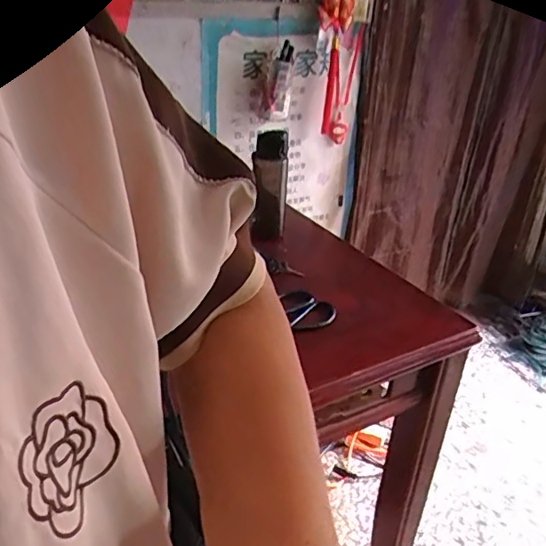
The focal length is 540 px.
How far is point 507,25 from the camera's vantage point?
1298 millimetres

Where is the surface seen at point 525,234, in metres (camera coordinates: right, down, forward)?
(0.841, -0.129, 1.814)

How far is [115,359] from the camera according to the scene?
0.233 m

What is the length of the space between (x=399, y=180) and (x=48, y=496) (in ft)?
5.259

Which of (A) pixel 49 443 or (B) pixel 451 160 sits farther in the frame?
(B) pixel 451 160

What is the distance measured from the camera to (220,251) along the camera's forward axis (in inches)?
10.44

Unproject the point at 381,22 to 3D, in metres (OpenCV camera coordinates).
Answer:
(0.260, -0.602, 1.308)

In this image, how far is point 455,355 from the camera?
845mm

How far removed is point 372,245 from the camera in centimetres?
170.5

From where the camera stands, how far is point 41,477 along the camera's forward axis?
18.2 centimetres

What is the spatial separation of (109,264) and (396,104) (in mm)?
1319

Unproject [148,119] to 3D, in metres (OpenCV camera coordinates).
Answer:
(-0.051, -0.063, 0.223)

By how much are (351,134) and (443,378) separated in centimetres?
76.8

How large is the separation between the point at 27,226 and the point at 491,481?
5.237 feet

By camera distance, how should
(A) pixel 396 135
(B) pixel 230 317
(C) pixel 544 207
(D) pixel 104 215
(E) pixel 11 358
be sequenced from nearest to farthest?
(E) pixel 11 358, (D) pixel 104 215, (B) pixel 230 317, (A) pixel 396 135, (C) pixel 544 207

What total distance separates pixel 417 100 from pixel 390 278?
756 millimetres

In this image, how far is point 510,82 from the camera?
1399mm

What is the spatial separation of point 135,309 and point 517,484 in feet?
5.066

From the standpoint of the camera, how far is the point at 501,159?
5.008 feet

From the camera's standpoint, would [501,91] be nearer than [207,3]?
No

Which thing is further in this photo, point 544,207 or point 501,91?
point 544,207

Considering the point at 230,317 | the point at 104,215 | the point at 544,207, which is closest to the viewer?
the point at 104,215

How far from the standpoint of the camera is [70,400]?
0.631 feet
